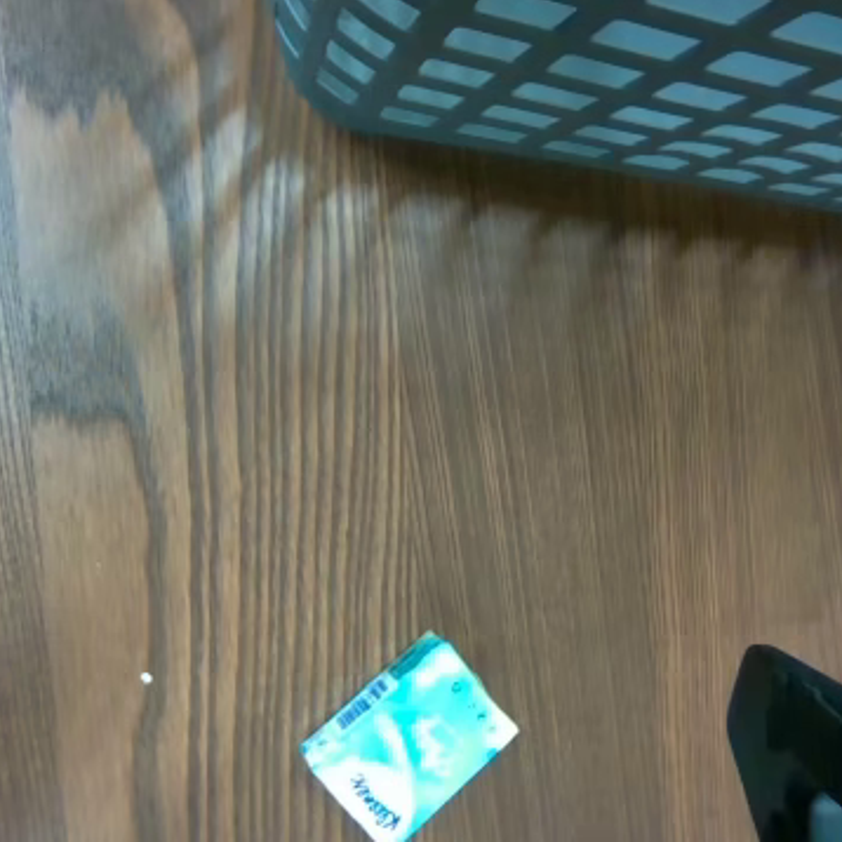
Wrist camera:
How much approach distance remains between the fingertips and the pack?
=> About 5.9in.
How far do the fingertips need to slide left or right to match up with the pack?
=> Right 0.9in.
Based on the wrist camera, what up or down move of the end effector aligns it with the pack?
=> Down 7.0in.
